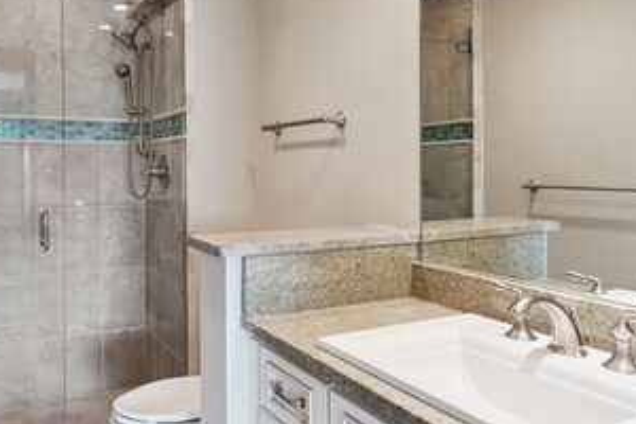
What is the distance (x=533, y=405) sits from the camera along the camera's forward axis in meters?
1.24

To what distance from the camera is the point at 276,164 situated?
8.28ft

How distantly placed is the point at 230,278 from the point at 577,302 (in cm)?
82

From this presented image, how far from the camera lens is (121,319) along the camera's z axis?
3108mm

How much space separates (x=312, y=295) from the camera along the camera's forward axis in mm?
1586

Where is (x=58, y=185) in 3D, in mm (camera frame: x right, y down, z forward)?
(-1422, -147, 2870)

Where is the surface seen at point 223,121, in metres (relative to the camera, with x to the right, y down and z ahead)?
(-0.46, -0.43, 2.58)

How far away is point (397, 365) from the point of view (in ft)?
3.81

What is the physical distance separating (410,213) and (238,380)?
0.76 metres

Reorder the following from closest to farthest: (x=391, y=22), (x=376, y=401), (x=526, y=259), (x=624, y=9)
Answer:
1. (x=376, y=401)
2. (x=624, y=9)
3. (x=526, y=259)
4. (x=391, y=22)

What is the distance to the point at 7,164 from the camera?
269 cm

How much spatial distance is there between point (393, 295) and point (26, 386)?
206cm

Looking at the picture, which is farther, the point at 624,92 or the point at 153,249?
the point at 153,249

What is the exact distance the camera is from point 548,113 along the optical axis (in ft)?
4.94

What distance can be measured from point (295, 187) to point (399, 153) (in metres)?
0.64

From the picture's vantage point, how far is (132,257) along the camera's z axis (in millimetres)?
3131

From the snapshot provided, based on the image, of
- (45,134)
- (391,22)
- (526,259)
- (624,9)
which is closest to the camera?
(624,9)

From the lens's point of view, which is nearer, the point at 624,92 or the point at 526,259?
the point at 624,92

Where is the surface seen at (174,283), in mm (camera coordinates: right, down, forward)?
(-729, 346, 2748)

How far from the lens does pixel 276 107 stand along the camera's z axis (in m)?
2.50

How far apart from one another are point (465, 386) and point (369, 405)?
0.35 metres

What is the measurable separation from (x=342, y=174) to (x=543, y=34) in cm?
86

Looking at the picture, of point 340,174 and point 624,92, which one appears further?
point 340,174
